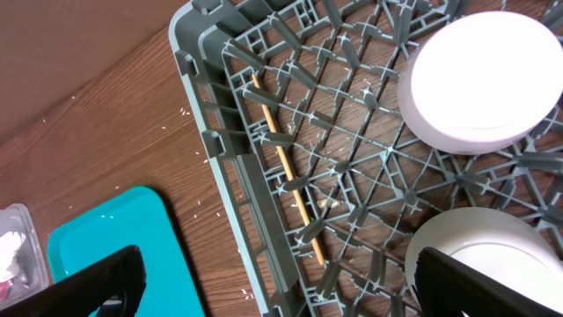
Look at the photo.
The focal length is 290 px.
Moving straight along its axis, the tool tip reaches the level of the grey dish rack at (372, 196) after 20.3 centimeters.
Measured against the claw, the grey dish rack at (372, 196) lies right.
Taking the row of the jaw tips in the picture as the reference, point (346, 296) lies below it.
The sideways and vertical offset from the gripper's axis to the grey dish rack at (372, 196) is 10.4 centimeters right and 10.3 centimeters down.
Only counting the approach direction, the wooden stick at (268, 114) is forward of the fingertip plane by 26.3 centimeters.
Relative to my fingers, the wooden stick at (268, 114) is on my left.
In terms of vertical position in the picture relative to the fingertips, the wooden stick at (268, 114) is further up.
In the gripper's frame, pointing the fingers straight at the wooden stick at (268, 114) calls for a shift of 1.4 centimeters left and 2.4 centimeters down.
